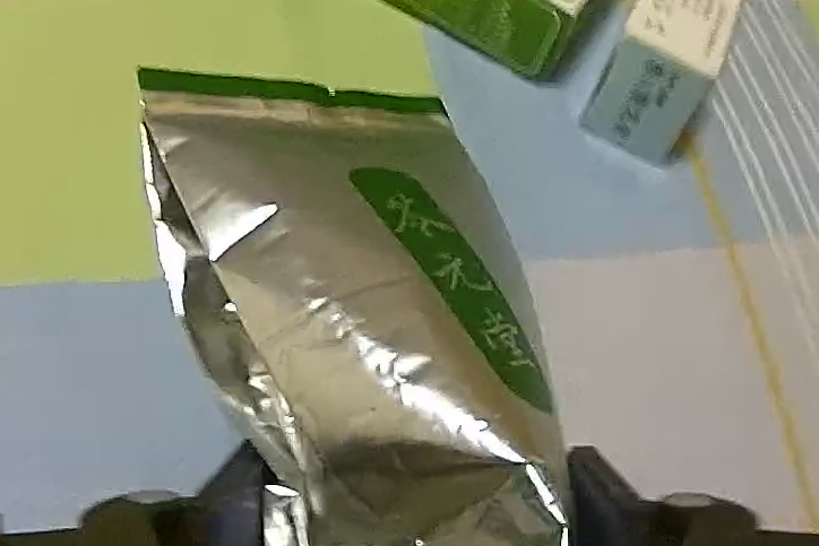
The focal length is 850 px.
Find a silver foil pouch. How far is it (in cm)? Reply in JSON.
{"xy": [341, 270], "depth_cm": 14.1}
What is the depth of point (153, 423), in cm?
17.1
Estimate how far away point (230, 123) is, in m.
0.16
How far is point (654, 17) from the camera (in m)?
0.20
